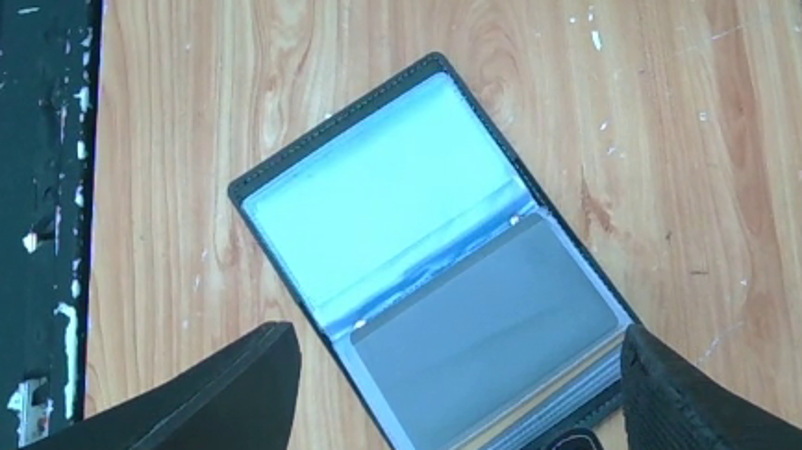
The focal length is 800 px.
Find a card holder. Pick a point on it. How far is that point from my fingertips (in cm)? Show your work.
Where the fingertips would meet: pixel (449, 345), depth ≈ 14.9 cm
Card holder: pixel (463, 308), depth ≈ 29.2 cm
Forward = object depth − fingertip depth = 29.2 − 14.9 = 14.3 cm
Right of the fingertips ≈ -0.1 cm
Down from the fingertips ≈ 0.5 cm
Distance = √(forward² + right² + down²) = √(14.3² + (-0.1)² + 0.5²) = 14.3 cm
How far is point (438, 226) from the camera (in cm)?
30.6
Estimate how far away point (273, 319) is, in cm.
30.9
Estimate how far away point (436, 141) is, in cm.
31.4
